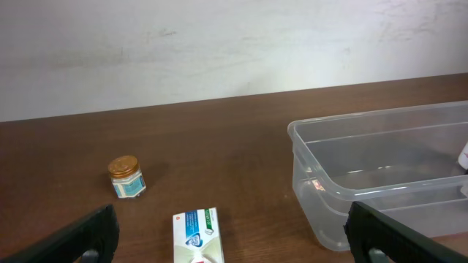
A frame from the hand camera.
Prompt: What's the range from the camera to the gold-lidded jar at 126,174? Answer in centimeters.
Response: 31.0 cm

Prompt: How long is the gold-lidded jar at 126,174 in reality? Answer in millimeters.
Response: 57 mm

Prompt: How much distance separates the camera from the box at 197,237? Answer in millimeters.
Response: 244 mm

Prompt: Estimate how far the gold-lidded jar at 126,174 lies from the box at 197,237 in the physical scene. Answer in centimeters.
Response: 13.4 cm

